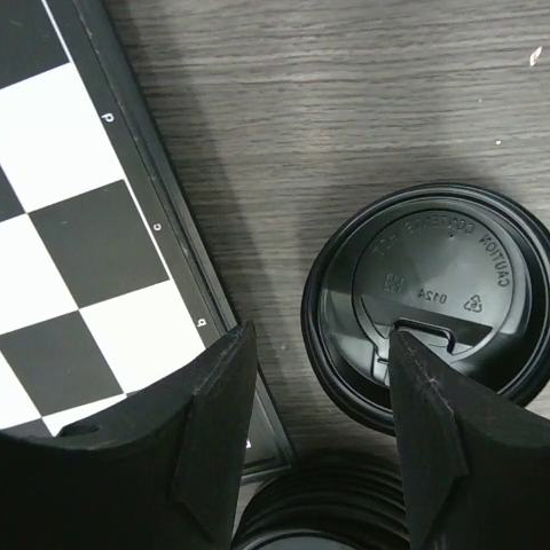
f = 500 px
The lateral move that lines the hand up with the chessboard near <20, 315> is 10.5 cm to the left.
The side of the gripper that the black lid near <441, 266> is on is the right.
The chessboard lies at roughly 17.1 cm from the camera.
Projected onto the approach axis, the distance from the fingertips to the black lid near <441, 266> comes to 3.0 cm.
